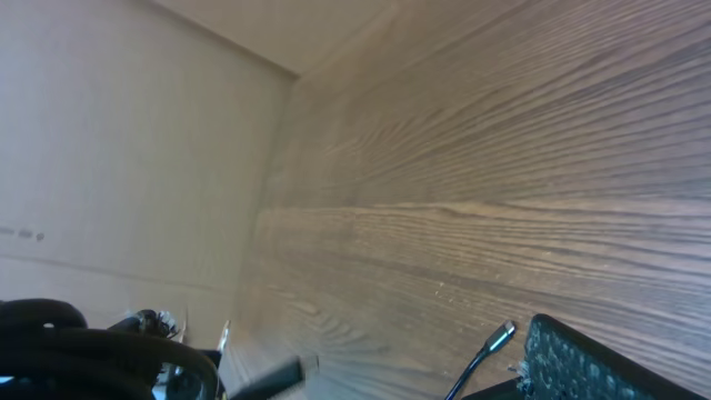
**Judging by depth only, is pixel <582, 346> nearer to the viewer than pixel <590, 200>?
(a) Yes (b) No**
(a) Yes

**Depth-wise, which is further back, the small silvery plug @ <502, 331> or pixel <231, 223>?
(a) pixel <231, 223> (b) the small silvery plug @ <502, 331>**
(a) pixel <231, 223>

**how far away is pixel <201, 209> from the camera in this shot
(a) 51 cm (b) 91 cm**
(b) 91 cm

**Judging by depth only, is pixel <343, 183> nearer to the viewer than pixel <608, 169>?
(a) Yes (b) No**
(b) No

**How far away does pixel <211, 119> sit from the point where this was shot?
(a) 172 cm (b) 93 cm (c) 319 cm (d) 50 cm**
(b) 93 cm

